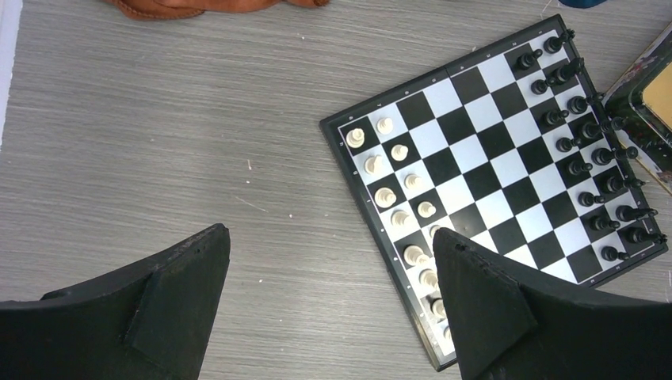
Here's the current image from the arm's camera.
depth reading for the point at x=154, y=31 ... 34.8cm
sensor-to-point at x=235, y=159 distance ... 35.1cm
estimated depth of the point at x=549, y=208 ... 35.5cm
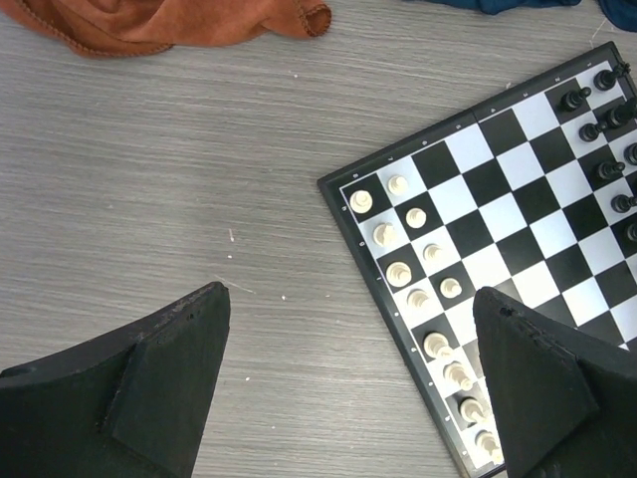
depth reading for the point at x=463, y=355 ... 34.1cm
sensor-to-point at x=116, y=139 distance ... 37.0cm
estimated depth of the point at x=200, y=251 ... 36.5cm
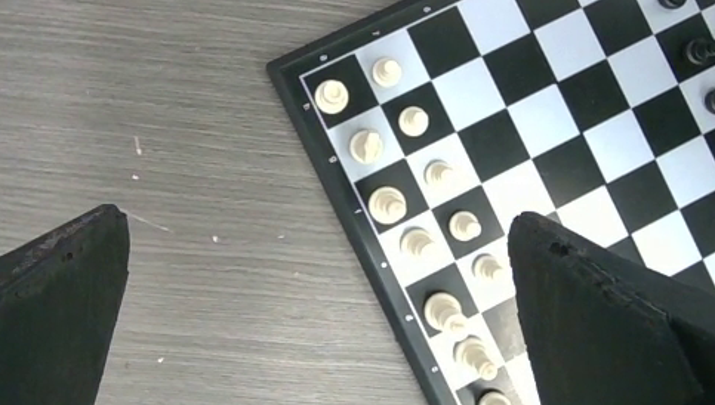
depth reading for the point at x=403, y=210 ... 34.4cm
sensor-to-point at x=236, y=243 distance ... 35.8cm
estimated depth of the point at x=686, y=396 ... 7.9cm
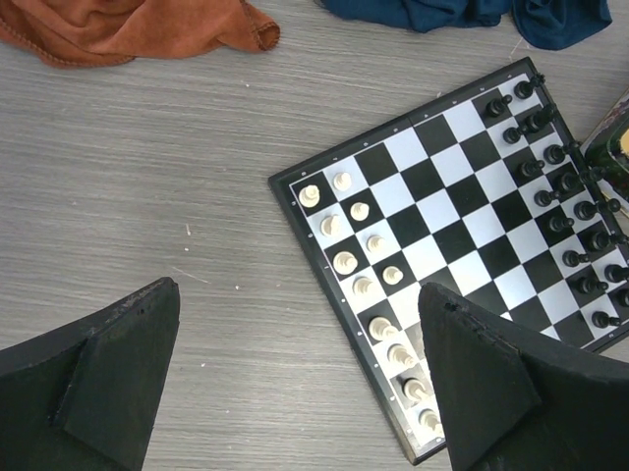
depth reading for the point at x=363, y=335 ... 36.9cm
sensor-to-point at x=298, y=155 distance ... 39.4cm
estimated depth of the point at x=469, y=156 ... 39.8cm
